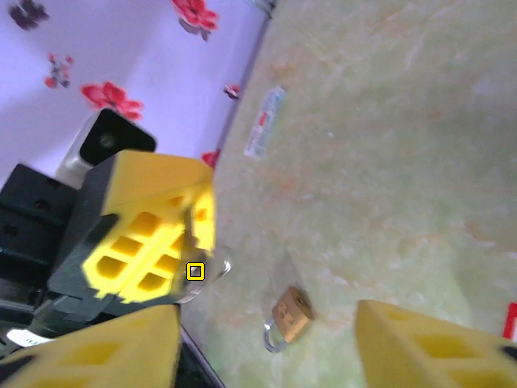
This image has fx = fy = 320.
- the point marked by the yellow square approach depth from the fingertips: 0.043 m
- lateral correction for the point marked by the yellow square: Left
